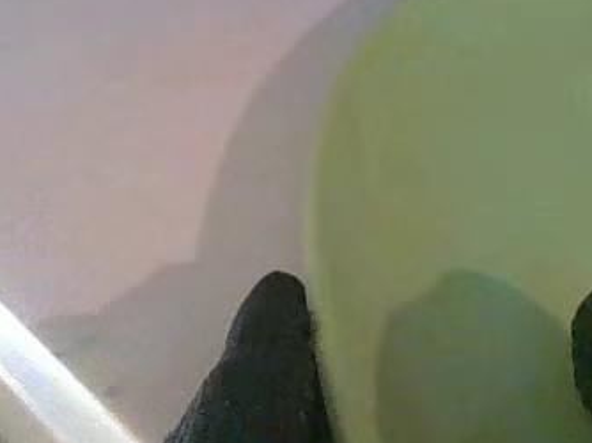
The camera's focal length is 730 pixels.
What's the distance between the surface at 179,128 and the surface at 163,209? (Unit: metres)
Around 0.022 metres, point to point.
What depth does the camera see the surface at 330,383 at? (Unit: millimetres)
It's roughly 80 millimetres from the lens.
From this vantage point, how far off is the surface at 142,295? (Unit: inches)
Looks like 4.5 inches.
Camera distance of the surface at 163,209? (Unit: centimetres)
It's roughly 12.9 centimetres from the lens.
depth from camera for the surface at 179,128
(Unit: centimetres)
I'd estimate 14.4 centimetres.
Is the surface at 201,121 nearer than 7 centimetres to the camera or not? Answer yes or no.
No
